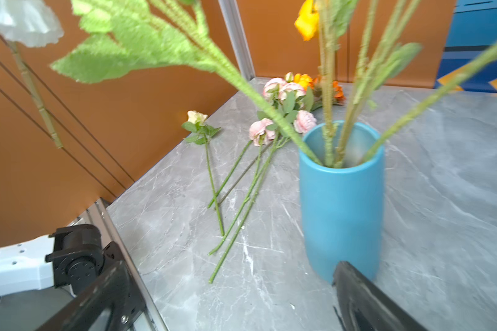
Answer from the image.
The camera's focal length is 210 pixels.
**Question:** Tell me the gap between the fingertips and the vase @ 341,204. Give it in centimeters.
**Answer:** 14.3 centimeters

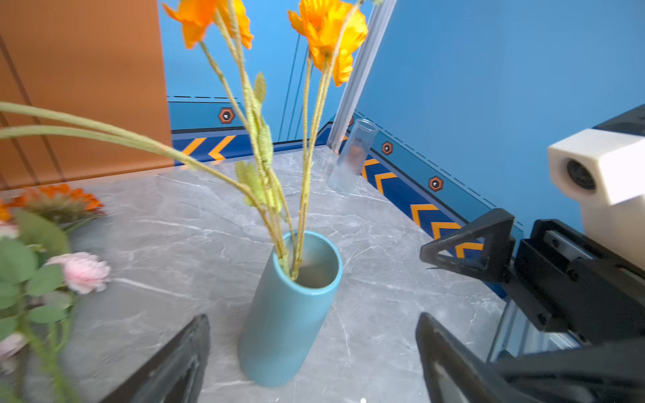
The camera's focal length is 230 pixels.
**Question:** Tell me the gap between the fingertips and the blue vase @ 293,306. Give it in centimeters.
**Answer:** 11.9 centimeters

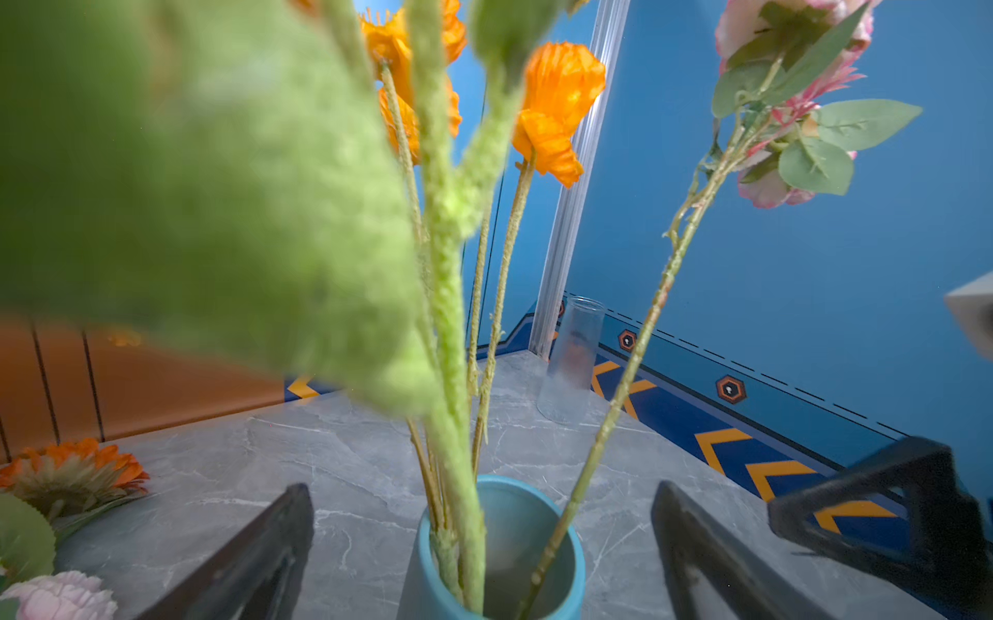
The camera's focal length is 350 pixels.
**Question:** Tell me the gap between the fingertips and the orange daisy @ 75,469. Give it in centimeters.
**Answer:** 44.0 centimeters

